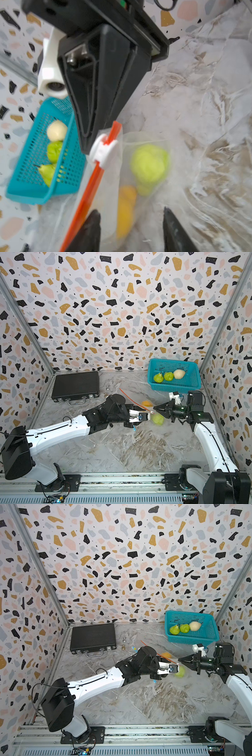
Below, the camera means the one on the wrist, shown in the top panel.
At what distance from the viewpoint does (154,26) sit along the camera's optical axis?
12.2 centimetres

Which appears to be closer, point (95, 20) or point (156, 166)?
point (95, 20)

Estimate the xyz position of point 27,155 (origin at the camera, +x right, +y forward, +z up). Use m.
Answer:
(-0.345, 0.545, -0.099)

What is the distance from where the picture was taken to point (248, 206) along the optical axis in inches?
8.68

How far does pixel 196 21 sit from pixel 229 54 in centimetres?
19.8

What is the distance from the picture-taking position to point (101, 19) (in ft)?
0.297

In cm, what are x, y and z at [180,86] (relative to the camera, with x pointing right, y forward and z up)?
(14.4, 39.4, 9.7)

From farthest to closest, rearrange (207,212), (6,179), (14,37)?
(14,37) → (6,179) → (207,212)

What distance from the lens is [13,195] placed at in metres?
0.449

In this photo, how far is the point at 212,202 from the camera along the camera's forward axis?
249mm

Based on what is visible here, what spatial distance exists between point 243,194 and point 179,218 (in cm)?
11.2

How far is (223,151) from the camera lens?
272mm

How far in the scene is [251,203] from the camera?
0.721 ft

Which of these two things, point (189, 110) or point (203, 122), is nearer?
point (203, 122)

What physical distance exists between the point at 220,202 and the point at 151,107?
0.260 m

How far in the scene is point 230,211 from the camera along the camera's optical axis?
230 millimetres

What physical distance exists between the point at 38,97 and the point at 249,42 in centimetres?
74.3

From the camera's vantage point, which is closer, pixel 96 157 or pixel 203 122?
pixel 96 157

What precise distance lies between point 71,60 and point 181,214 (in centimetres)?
28.6

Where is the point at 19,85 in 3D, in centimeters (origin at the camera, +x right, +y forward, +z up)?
(-42.2, 62.8, 14.9)

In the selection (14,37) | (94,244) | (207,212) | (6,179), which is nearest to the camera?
(94,244)

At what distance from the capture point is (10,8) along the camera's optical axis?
1.565 feet

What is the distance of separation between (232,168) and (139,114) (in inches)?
9.93
